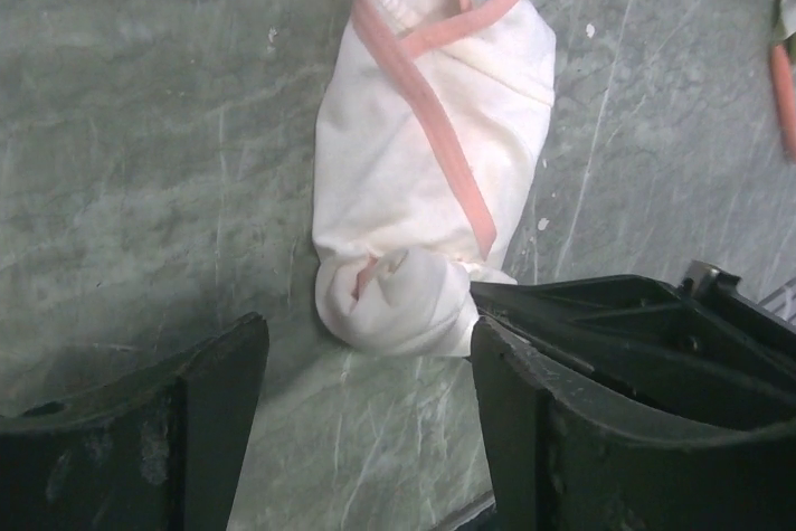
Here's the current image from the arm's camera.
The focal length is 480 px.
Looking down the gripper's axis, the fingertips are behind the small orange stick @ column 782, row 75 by 27.9 cm.
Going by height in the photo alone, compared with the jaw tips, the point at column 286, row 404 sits lower.
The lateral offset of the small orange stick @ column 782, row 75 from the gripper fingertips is 32.0 cm right.
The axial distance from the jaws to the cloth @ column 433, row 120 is 5.6 cm.
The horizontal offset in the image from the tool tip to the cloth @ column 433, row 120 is 2.2 cm right.
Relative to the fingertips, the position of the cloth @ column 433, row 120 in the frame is higher.
